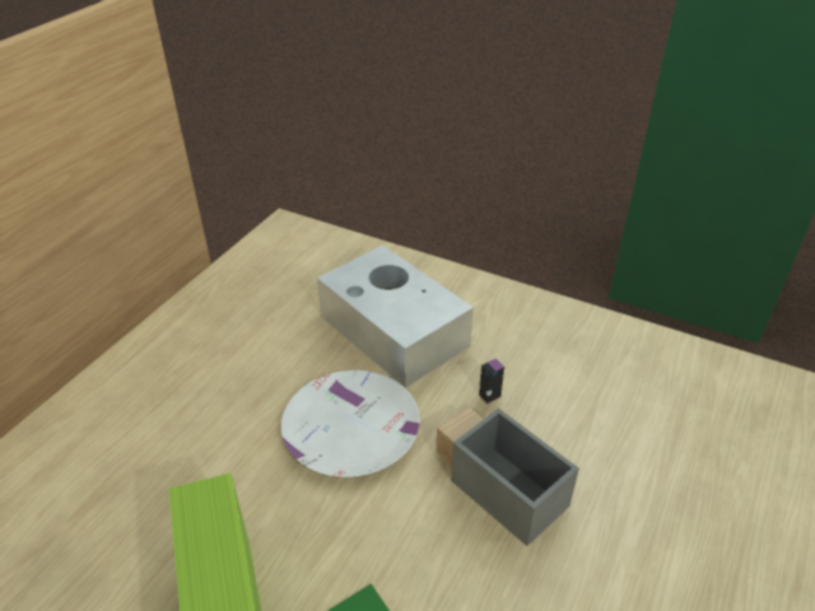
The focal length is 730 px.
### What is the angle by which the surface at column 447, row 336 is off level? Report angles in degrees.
90°

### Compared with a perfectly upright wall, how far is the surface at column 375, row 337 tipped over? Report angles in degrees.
0°

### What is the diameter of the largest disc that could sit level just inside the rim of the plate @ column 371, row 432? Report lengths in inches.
6.2 inches

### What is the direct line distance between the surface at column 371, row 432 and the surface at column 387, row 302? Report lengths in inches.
6.7 inches

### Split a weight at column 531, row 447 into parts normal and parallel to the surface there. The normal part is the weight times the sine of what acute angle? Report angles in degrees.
1°

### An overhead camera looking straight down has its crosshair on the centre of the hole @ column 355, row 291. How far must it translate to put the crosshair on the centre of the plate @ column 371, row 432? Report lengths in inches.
6.6 inches

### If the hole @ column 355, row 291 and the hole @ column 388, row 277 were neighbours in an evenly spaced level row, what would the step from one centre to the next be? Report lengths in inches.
2.0 inches

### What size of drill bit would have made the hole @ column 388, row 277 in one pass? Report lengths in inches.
2.1 inches

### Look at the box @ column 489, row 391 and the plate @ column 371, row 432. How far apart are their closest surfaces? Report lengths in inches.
3.1 inches

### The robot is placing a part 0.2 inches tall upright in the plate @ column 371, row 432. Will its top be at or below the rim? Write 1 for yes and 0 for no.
1

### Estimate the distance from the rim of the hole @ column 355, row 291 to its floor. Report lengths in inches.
0.4 inches

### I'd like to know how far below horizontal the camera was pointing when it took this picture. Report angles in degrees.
40°

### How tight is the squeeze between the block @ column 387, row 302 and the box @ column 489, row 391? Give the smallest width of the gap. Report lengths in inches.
2.7 inches

